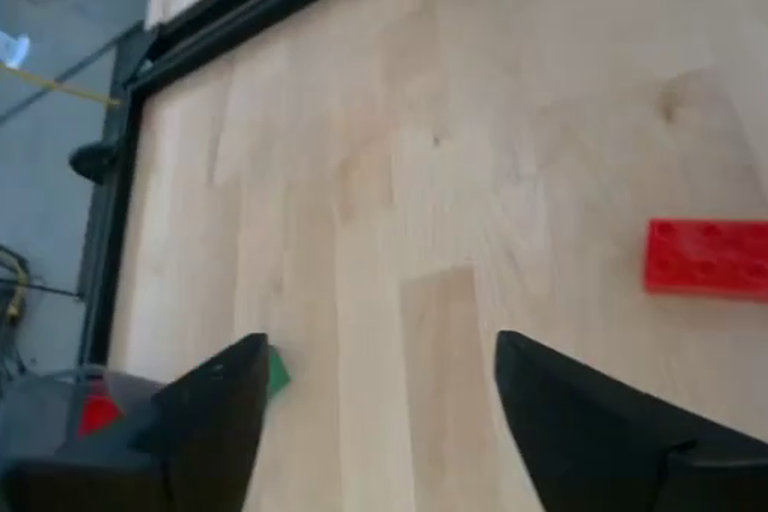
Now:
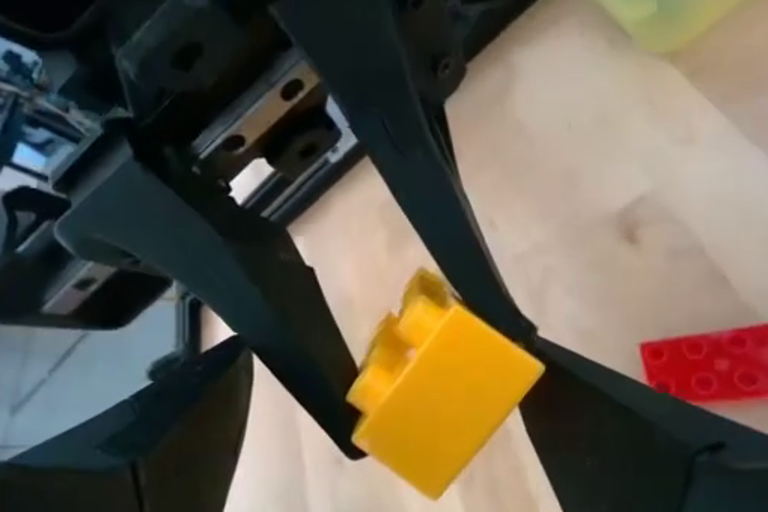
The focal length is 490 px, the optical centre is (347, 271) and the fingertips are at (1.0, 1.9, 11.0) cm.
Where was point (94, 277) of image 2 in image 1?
out of view
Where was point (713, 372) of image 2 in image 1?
[720, 259]
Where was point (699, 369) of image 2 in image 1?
[706, 254]
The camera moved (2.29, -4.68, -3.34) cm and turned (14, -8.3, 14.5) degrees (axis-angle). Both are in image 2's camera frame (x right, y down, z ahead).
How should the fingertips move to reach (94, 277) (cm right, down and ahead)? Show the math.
In image 1: out of view, so can't triangulate
Estimated depth ≈ 13.1 cm
Right of the camera = (x - centre x) × depth / focal length = (94 - 347) × 13.1 / 490 = -6.8 cm
Down from the camera = (y - centre y) × depth / focal length = (277 - 271) × 13.1 / 490 = 0.2 cm
From the fingertips = (right, down, depth) - fingertips = (-6.8, 0.2, 13.1) - (1.0, 1.9, 11.0) = (-7.8, -1.7, 2.1) cm
Between the fingers? no
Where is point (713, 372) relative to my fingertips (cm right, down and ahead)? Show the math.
In image 1: (720, 259)
Lens distortion: small
Without the rotation = (720, 259) rotated by (-14, 8.3, -14.5) degrees = (845, 269)
Parallax in x = 845 - 713 = 132 px
Pixels from centre = 845 - 347 = 498 px
Depth = (focal length × move right - pixels from centre × move ahead) / parallax = (490 × 2.29 - 498 × (-3.34)) / 132 = (1122.1 - (-1663.32)) / 132 = 2785.42 / 132 = 21.1 cm
Right of the camera ≈ 16.0 cm
Down from the camera ≈ 4.4 cm
From the fingertips = (right, down, depth) - fingertips = (16.0, 4.4, 21.1) - (1.0, 1.9, 11.0) = (15.0, 2.5, 10.1) cm
Between the fingers? no
